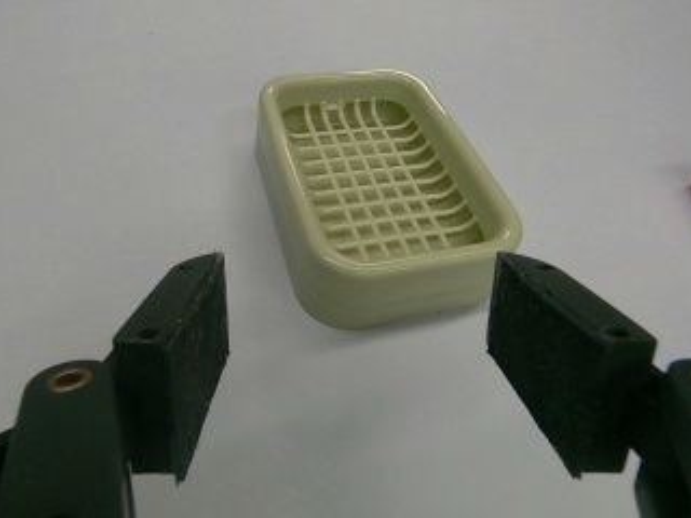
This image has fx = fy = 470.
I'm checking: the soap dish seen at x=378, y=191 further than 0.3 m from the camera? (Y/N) N
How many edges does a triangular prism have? Nine edges
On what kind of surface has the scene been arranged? The scene is arranged on a plain, smooth, light greyish surface.
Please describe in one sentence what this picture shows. A pale green soap dish with a grid-like insert rests on a plain light surface, with the two dark jaws of a gripper visible in the foreground.
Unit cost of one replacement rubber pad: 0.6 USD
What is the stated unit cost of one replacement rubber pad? The stated unit cost is 0.6 USD.
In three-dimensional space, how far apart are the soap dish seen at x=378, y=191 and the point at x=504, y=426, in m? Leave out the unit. 0.103
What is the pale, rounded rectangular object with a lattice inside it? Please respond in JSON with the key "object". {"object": "soap dish"}
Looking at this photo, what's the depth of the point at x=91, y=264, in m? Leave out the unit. 0.178
